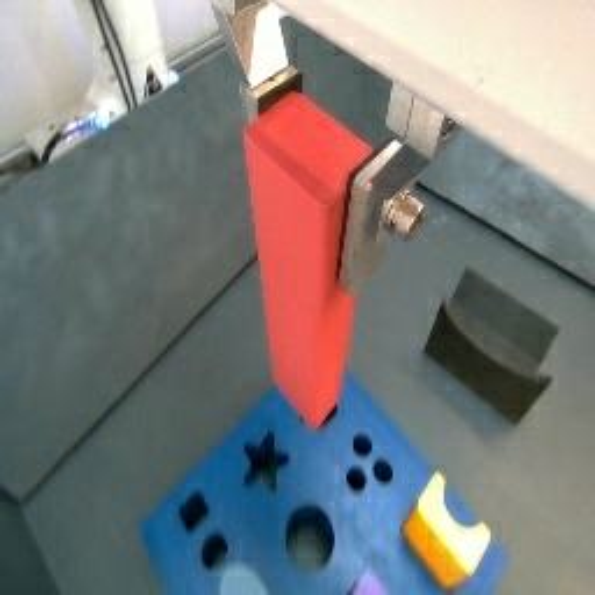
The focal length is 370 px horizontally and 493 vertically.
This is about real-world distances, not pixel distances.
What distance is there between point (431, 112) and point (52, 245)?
426 millimetres

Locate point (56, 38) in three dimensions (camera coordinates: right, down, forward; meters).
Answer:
(-0.510, -0.429, 0.787)

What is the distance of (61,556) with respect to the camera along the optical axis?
1.160ft

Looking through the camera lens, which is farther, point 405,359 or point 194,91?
point 194,91

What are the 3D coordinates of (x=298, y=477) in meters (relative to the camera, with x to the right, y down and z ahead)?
(0.008, 0.124, 0.339)

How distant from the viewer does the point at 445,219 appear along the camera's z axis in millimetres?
586

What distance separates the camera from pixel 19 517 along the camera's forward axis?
365 mm

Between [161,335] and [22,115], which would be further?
[22,115]

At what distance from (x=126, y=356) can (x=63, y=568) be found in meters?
0.170

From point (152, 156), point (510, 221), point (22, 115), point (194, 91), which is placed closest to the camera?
point (152, 156)

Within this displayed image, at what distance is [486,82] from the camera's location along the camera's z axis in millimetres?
66

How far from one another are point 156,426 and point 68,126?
45.7 centimetres

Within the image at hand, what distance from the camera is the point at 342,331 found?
0.183 meters

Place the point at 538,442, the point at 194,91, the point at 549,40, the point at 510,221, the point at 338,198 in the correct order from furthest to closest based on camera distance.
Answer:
1. the point at 510,221
2. the point at 194,91
3. the point at 538,442
4. the point at 338,198
5. the point at 549,40

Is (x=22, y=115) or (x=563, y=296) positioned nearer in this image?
(x=563, y=296)

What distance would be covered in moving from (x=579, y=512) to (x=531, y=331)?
156 mm

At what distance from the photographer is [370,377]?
1.466 feet

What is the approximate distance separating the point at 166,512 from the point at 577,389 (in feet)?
1.563

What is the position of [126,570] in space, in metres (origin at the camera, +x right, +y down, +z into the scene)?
(-0.158, 0.195, 0.347)

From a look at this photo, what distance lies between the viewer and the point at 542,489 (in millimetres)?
380

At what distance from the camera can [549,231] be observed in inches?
20.82

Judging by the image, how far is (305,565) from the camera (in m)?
0.343

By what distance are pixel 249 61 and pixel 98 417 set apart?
39.6cm
